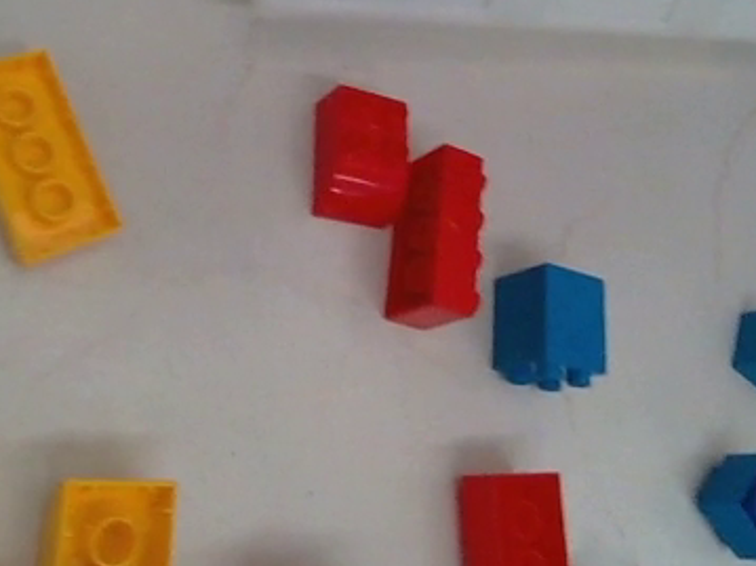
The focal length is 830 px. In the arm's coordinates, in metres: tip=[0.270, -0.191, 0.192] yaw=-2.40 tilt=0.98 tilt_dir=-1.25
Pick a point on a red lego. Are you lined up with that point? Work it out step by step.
Red lego: at (516, 543)
Where the gripper would land, going straight down: (44, 505)
Error right in the image ≈ 0.158 m
Error up in the image ≈ -0.010 m
Image right, in the arm's axes = (cos(yaw), sin(yaw)) = (cos(-2.40), sin(-2.40)) = (-0.737, -0.675)
Image up, in the arm's axes = (-sin(yaw), cos(yaw)) = (0.675, -0.737)
Move = error right · image right + error up · image up = 0.158 · (-0.737, -0.675) + (-0.010) · (0.675, -0.737) = (-0.123, -0.099) m
Target = tip + move = (0.270, -0.191) + (-0.123, -0.099) = (0.147, -0.290) m
Distance to move = √((-0.123)² + (-0.099)²) = 0.158 m
Lined up (within 0.02 m)? 0.158 ≥ 0.02, so no
